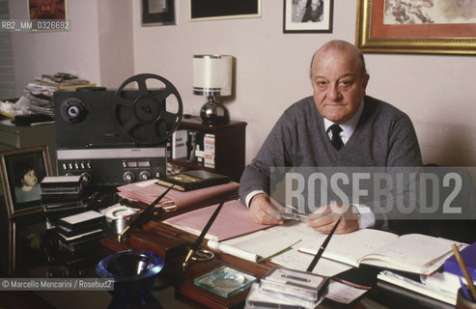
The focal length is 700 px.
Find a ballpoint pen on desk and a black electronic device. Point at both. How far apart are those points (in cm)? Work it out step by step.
Ballpoint pen on desk: pixel (202, 236), depth ≈ 181.2 cm
Black electronic device: pixel (116, 130), depth ≈ 235.9 cm
Offset across the image ≈ 43.3 cm
Depth offset = 235.9 − 181.2 = 54.7 cm
Total distance = √(offset across the image² + depth offset²) = √(43.3² + 54.7²) = 69.8 cm
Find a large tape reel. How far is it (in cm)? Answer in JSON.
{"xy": [147, 111], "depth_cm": 235.8}
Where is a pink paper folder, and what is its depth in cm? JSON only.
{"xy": [178, 196], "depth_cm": 217.7}
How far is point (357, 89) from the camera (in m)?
2.321
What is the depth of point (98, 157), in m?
2.345
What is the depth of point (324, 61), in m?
2.288
